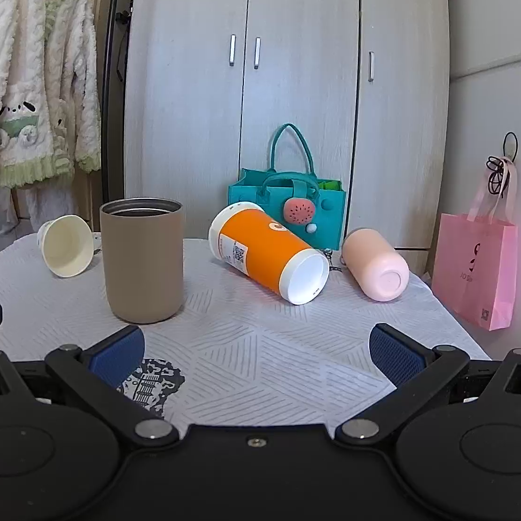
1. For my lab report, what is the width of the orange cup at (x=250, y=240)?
6.6 cm.
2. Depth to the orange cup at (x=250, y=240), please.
38.2 cm.
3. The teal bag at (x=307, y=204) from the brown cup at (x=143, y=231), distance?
60.6 cm.
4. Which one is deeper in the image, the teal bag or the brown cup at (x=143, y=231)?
The teal bag.
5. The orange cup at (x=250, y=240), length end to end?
15.0 cm.
